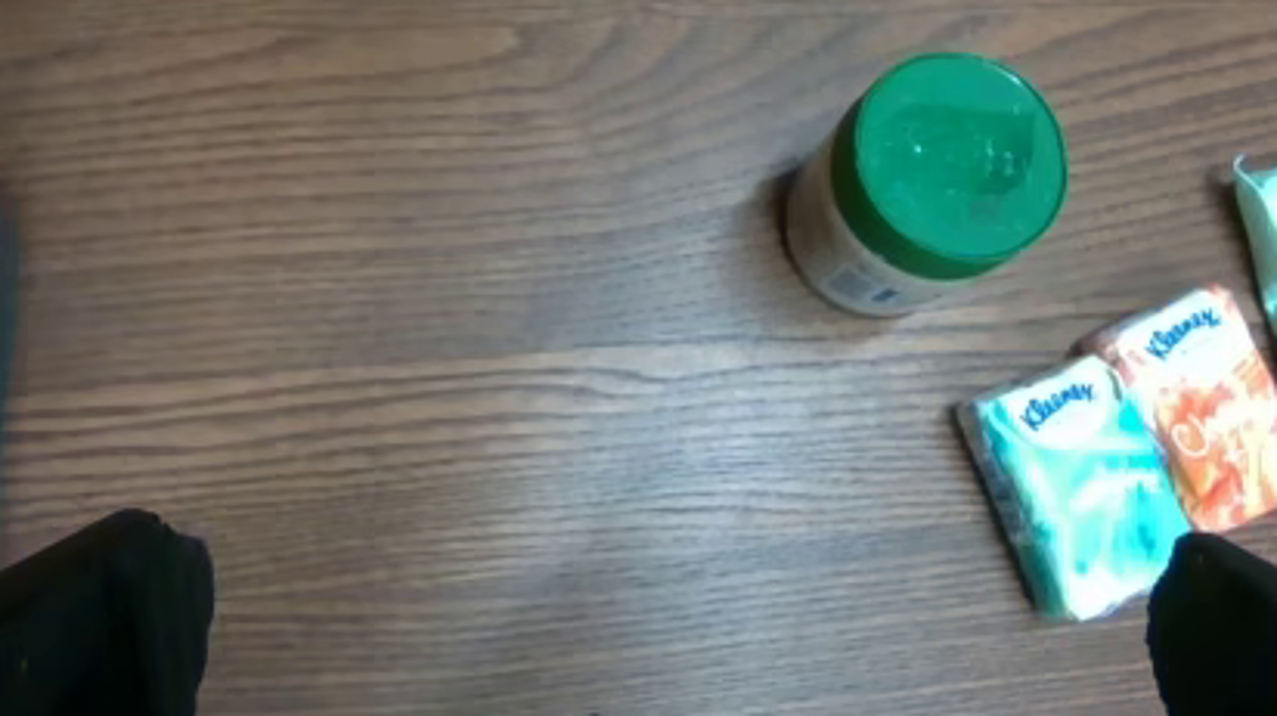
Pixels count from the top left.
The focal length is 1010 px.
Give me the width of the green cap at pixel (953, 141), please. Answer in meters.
Approx. 0.069 meters.
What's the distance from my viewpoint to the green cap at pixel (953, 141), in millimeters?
Approx. 292 millimeters.
